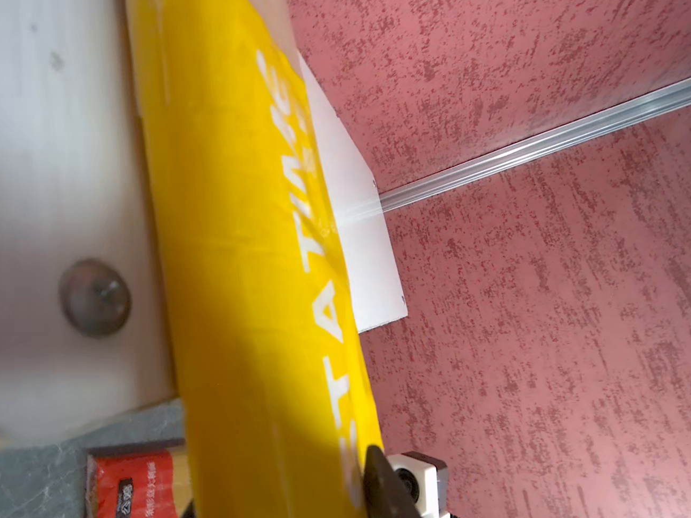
the pack at 252,275 z distance from camera (cm) ... 7
depth diff the spot at 507,388 - the spot at 38,147 (cm) ... 70
the spot at 384,370 depth value (cm) ... 82
